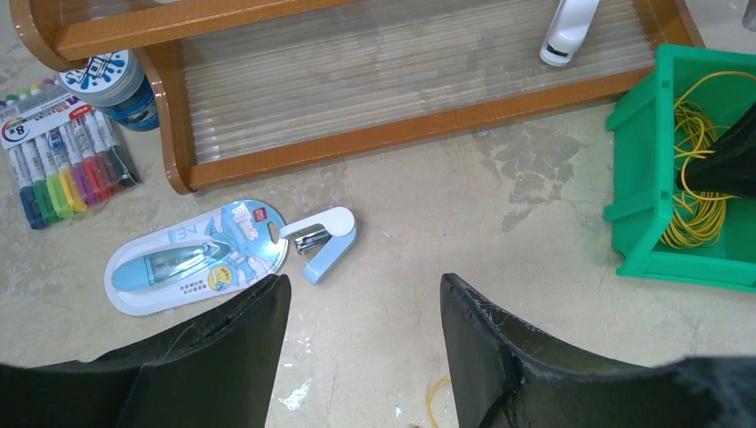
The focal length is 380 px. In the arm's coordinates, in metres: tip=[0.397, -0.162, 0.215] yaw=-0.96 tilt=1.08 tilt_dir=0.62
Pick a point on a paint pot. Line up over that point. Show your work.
Paint pot: pixel (109, 84)
Spot straight below the gripper: (378, 301)
Gap right in the image: about -0.219 m
Gap up in the image: about 0.170 m
Image right, in the arm's axes = (cos(yaw), sin(yaw)) = (cos(-0.96), sin(-0.96)) = (0.574, -0.819)
Image up, in the arm's axes = (-sin(yaw), cos(yaw)) = (0.819, 0.574)
Move = gap right * image right + gap up * image up = -0.219 * (0.574, -0.819) + 0.170 * (0.819, 0.574) = (0.014, 0.277) m
Goal = tip + move = (0.397, -0.162) + (0.014, 0.277) = (0.411, 0.115) m
Distance to move = sqrt(0.014^2 + 0.277^2) = 0.277 m
Lined up before moving (within 0.02 m)? 0.277 >= 0.02, so no
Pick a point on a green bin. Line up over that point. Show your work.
Green bin: pixel (720, 265)
Spot straight below the gripper: (378, 301)
Gap right in the image: about 0.270 m
Gap up in the image: about 0.026 m
Image right, in the arm's axes = (cos(yaw), sin(yaw)) = (cos(-0.96), sin(-0.96)) = (0.574, -0.819)
Image up, in the arm's axes = (-sin(yaw), cos(yaw)) = (0.819, 0.574)
Move = gap right * image right + gap up * image up = 0.270 * (0.574, -0.819) + 0.026 * (0.819, 0.574) = (0.176, -0.206) m
Goal = tip + move = (0.397, -0.162) + (0.176, -0.206) = (0.573, -0.368) m
Distance to move = sqrt(0.176^2 + (-0.206)^2) = 0.271 m
Lined up before moving (within 0.02 m)? 0.271 >= 0.02, so no
